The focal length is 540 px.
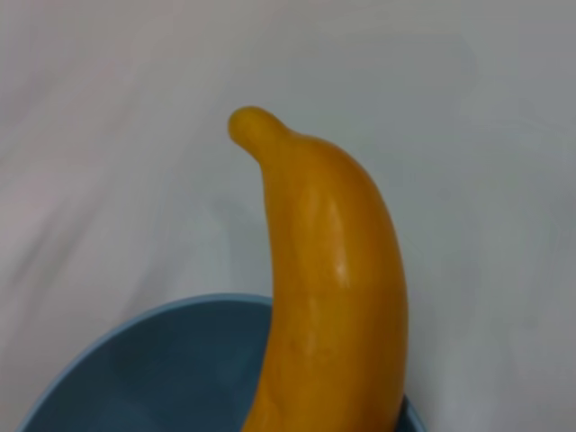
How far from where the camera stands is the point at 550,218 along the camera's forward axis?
248 millimetres

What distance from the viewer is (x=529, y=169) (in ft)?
0.860

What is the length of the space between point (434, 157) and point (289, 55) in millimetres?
120

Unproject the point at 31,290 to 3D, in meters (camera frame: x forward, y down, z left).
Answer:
(0.307, 0.041, 0.146)

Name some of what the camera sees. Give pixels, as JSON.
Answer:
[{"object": "banana", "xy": [333, 288]}, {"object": "bowl", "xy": [154, 369]}]

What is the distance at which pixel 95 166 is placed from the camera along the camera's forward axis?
339mm

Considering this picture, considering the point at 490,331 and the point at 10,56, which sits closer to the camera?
the point at 490,331

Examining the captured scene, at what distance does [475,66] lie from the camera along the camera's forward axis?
0.980 feet

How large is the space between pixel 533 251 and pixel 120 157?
0.239 meters

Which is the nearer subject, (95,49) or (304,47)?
(304,47)

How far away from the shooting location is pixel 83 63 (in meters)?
0.390

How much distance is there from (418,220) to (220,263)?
103 mm

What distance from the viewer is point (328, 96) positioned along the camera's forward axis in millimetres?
316

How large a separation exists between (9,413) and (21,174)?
0.152 m

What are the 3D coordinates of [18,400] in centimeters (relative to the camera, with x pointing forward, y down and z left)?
(27.6, 9.2, 13.9)

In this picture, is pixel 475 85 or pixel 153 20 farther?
pixel 153 20

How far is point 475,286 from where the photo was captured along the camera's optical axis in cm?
24.2

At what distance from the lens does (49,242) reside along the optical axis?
1.050 feet
